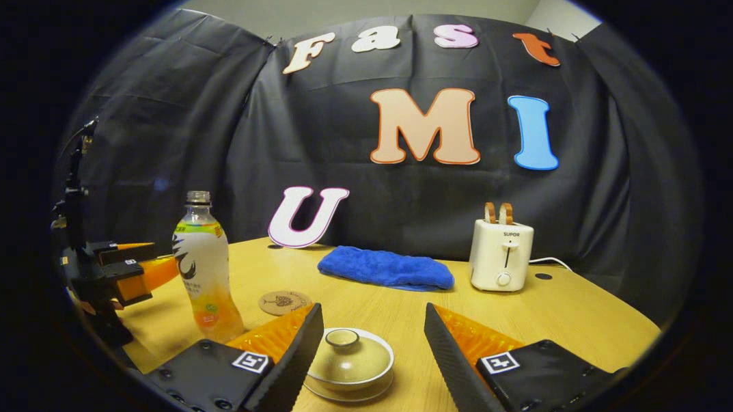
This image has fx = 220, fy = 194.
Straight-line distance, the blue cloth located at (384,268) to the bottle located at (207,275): 420 mm.
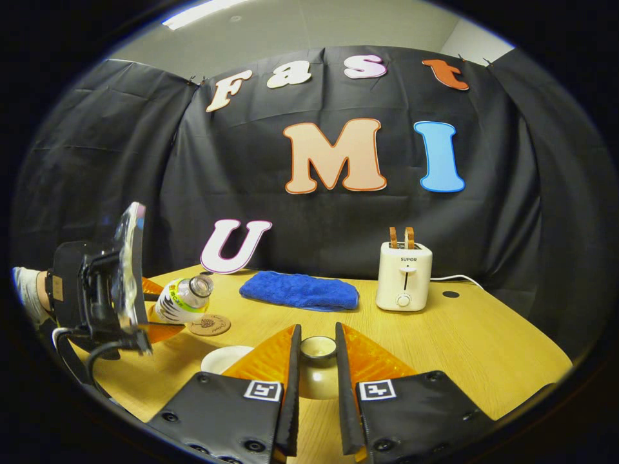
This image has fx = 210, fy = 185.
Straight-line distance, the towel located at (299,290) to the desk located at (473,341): 462 mm.
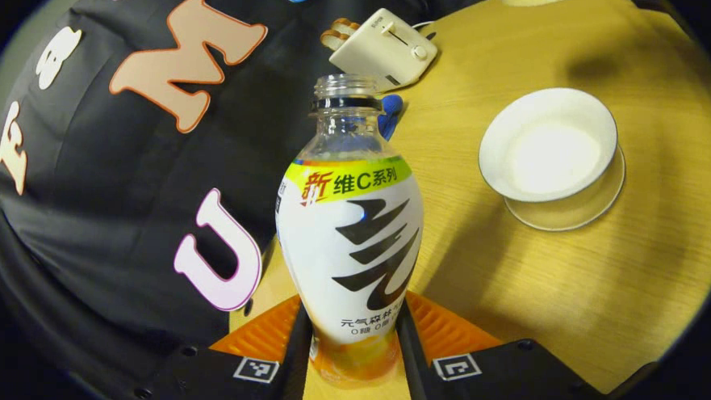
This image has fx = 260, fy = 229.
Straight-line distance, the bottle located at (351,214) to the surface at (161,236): 764 mm.
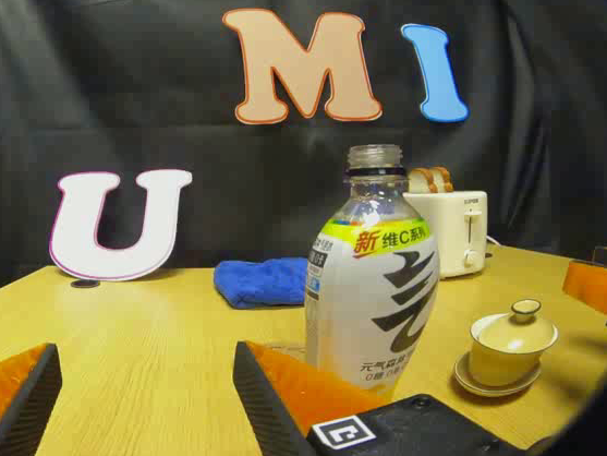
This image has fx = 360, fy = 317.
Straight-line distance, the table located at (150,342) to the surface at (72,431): 179 mm.
